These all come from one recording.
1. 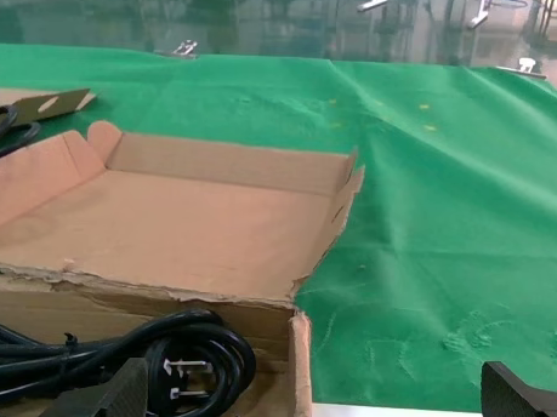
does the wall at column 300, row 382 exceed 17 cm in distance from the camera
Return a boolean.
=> True
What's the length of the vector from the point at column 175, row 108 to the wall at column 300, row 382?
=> 42.5 cm.
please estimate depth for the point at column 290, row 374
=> 24.8 cm.
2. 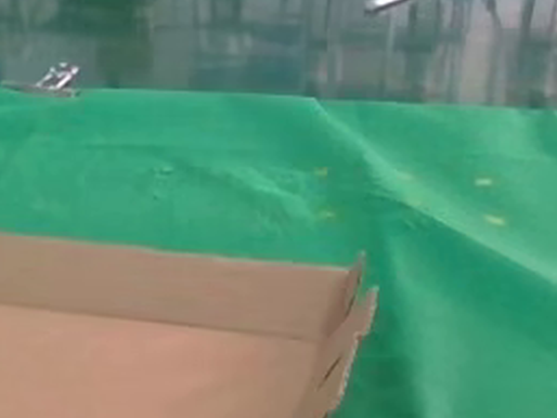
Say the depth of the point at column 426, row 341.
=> 41.7 cm.
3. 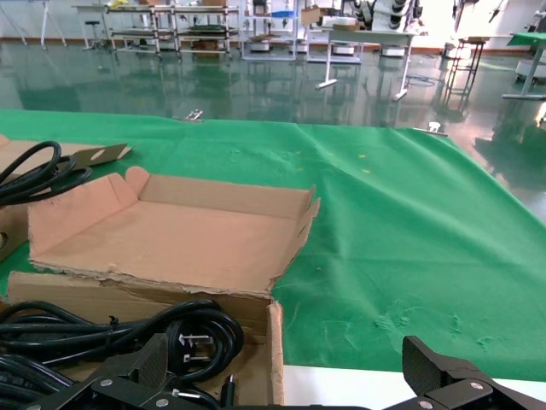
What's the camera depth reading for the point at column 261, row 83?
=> 388.3 cm.
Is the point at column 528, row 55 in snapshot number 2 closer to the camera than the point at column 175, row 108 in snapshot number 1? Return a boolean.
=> False
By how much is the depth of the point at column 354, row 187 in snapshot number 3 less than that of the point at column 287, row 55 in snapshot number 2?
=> 285.1 cm.
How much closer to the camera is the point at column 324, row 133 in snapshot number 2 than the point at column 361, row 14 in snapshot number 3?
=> 252.8 cm.
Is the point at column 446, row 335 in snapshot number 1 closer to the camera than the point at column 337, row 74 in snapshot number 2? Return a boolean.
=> True
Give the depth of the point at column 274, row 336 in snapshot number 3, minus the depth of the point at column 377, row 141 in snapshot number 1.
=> -26.4 cm.
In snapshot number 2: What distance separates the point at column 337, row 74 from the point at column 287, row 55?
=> 26.5 cm.
